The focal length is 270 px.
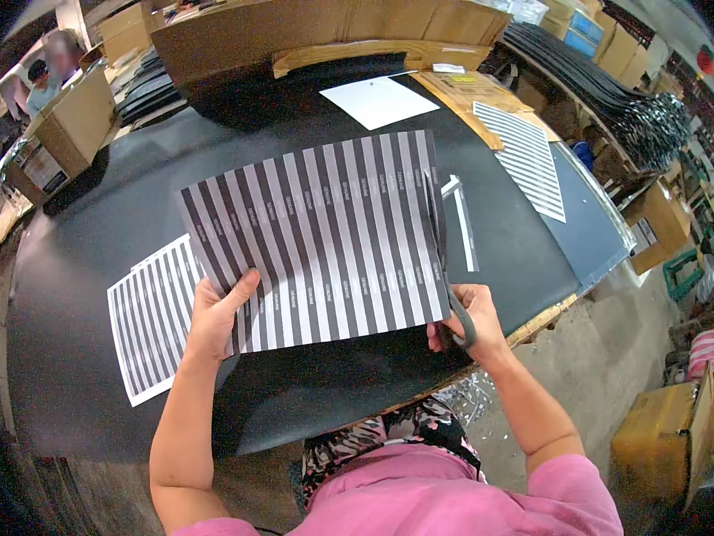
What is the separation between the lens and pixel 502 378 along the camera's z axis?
0.27m

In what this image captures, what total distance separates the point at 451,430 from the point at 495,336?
0.32 meters

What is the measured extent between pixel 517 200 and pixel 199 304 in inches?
20.48

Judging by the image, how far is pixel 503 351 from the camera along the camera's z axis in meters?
0.26

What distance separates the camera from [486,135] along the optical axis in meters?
0.50

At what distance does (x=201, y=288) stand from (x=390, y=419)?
0.45 metres

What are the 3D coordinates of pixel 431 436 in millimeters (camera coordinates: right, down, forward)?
(143, 326, 444)

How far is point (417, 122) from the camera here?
51.8 cm

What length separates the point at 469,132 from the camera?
509 mm

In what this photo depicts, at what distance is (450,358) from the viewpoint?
312 millimetres

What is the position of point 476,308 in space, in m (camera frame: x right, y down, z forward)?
(0.127, 0.043, 0.272)

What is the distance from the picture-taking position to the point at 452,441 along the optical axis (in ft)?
1.42

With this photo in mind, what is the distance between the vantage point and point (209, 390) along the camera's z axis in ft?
0.83

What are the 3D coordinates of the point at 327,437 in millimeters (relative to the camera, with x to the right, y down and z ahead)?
(-57, 320, 444)

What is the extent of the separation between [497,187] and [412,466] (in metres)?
0.50

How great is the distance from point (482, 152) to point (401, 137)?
345 mm

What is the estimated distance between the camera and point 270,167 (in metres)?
0.22
